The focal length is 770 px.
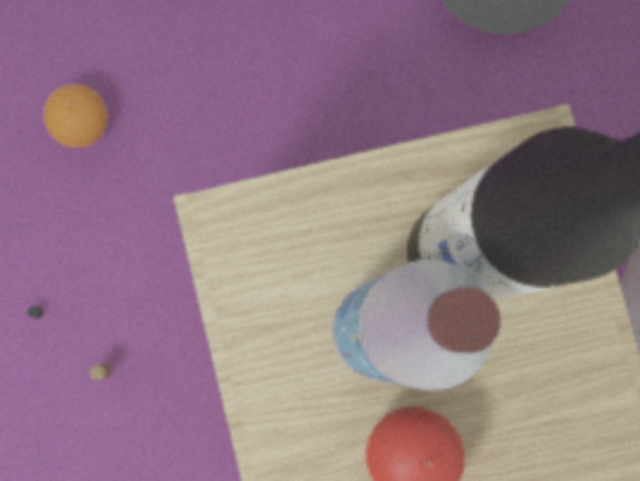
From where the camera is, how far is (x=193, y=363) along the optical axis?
942 mm

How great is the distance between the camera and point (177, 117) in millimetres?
984

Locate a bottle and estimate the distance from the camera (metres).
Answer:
[584,196], 0.333 metres

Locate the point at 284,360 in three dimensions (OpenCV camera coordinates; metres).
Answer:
(-0.026, 0.086, 0.541)

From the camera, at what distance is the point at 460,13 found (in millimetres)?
1028

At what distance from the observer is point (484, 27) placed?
3.374 ft

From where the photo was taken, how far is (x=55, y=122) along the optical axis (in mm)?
901

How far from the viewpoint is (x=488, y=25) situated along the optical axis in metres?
1.031

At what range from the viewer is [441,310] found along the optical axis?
0.345m

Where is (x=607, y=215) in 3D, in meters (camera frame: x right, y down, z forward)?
(0.118, -0.010, 0.331)

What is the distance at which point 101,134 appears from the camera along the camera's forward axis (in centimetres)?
93.5
